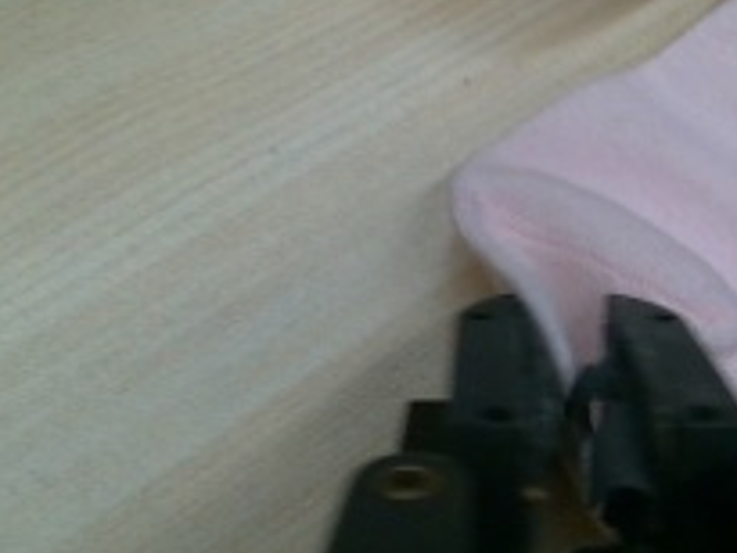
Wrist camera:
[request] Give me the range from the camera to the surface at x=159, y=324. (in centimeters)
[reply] 12.0 cm.
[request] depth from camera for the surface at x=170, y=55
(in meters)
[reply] 0.138 m.
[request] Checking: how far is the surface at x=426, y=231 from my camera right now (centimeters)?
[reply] 12.3 cm.
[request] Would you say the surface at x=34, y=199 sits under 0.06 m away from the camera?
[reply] Nope.
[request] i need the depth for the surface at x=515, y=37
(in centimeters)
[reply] 13.7 cm.
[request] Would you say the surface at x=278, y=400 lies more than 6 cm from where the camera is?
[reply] Yep.
